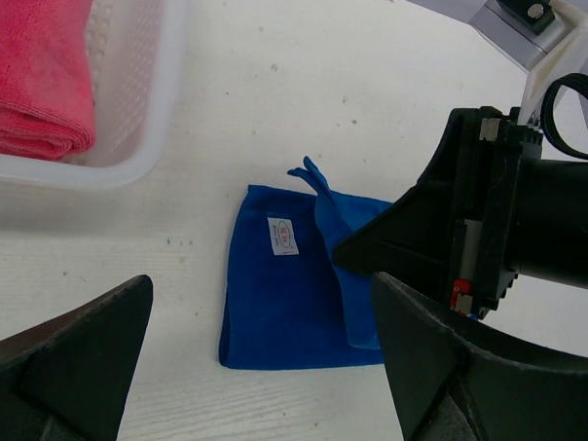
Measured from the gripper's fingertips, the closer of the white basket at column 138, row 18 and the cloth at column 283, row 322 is the cloth.
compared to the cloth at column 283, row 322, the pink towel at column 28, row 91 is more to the left in this shot.
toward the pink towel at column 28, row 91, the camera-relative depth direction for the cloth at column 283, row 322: closer
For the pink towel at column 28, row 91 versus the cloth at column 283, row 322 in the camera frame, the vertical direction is up.
